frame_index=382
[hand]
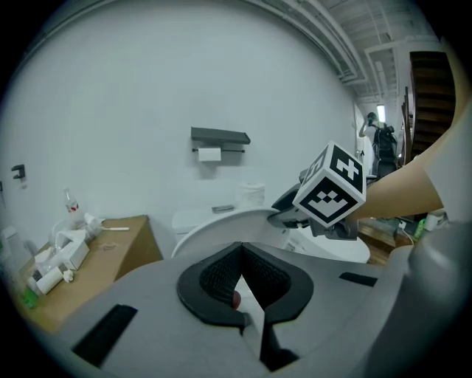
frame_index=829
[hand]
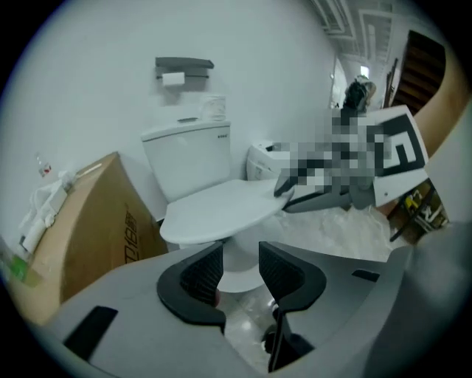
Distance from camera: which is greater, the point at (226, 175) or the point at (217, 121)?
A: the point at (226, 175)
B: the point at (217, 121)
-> A
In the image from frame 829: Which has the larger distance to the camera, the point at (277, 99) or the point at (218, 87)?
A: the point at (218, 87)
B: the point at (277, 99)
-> B
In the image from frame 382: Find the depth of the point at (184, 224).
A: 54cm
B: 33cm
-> B
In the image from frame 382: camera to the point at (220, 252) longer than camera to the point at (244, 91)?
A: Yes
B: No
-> B
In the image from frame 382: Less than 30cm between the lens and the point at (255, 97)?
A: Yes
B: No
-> B
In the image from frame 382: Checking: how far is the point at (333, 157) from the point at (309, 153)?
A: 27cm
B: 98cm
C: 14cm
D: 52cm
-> B
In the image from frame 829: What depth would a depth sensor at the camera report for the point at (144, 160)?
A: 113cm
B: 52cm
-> B
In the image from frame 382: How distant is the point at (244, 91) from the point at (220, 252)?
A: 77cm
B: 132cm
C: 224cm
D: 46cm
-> A
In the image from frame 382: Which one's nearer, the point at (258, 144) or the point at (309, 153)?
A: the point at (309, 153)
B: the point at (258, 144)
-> B
